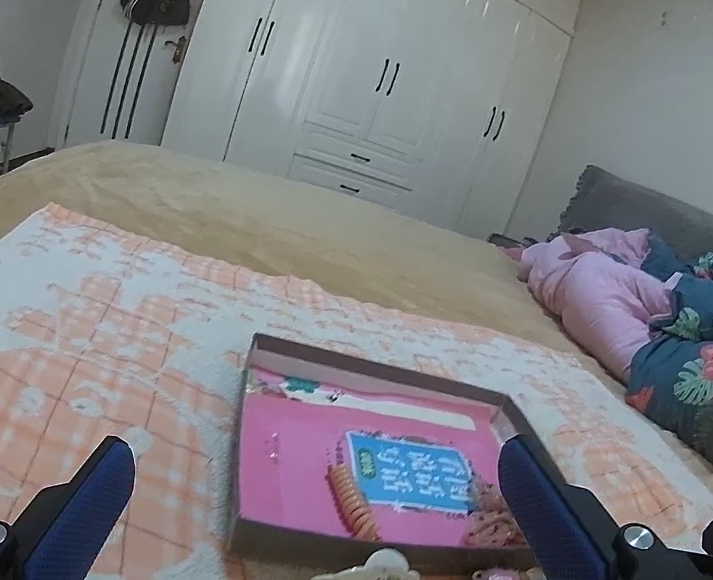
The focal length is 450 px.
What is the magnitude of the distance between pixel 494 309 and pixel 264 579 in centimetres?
87.9

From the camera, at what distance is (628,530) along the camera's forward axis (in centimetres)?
6.4

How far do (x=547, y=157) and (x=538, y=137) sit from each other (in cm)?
19.5

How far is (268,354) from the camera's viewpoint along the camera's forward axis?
17.03 inches

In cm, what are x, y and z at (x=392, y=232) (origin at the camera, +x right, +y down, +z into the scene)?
(11.6, -18.2, 142.4)

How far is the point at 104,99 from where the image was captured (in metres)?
2.628

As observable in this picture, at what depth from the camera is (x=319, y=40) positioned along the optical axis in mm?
2380

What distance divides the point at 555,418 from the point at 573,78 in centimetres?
293.3

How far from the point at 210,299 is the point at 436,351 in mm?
312

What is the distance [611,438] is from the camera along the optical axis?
1.854 feet

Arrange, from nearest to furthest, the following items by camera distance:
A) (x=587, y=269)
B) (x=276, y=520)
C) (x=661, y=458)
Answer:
(x=276, y=520) → (x=661, y=458) → (x=587, y=269)

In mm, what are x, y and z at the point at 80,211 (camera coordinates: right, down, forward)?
(-456, -139, 638)

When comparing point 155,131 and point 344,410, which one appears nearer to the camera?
point 344,410

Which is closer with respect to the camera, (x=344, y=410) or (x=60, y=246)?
(x=344, y=410)

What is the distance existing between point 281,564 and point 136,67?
3281 mm

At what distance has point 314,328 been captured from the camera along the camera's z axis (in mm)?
559

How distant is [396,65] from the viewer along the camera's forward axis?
2.533 meters

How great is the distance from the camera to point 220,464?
29.7 centimetres

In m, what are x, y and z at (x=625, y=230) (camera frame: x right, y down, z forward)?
(1.251, -0.293, 1.796)

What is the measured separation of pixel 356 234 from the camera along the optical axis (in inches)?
47.37

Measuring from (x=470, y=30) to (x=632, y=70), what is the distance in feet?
3.524

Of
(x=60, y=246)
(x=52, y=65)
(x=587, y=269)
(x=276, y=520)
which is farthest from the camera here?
(x=52, y=65)

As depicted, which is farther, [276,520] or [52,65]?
[52,65]
